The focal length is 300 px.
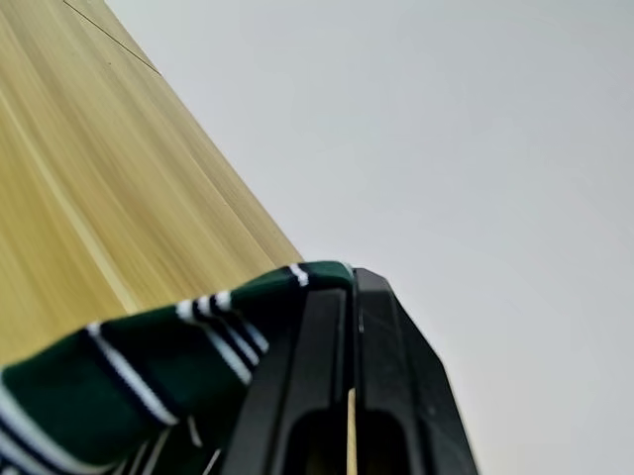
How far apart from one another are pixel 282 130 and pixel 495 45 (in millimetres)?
374

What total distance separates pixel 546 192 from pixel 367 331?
52.2cm

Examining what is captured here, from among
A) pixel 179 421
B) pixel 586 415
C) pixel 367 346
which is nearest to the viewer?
pixel 367 346

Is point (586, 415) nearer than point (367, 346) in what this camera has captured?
No

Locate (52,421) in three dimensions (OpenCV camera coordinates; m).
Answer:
(-0.074, 0.046, 0.082)

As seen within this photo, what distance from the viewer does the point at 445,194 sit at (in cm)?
48.9

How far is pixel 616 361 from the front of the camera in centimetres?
43.1

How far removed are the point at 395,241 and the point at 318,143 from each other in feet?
0.75

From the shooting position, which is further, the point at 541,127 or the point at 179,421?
the point at 541,127

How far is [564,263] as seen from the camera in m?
0.45

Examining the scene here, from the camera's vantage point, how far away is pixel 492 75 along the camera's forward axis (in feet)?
1.55

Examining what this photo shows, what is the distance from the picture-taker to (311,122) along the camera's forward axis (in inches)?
21.90

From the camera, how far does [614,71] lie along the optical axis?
1.444ft

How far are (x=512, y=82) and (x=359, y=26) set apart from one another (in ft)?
0.89

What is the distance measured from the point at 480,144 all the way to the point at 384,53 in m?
0.22

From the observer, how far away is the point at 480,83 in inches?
18.80

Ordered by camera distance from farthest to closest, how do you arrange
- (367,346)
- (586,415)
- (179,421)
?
(586,415) → (179,421) → (367,346)

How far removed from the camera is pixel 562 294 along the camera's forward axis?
44.8 centimetres

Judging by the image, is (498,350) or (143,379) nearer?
(143,379)

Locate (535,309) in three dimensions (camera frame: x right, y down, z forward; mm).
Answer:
(325, 85, 457)

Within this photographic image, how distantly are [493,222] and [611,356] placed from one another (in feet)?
0.84

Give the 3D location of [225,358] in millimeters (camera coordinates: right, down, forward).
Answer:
(-25, 28, 79)

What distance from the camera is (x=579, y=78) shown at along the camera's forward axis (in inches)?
17.77
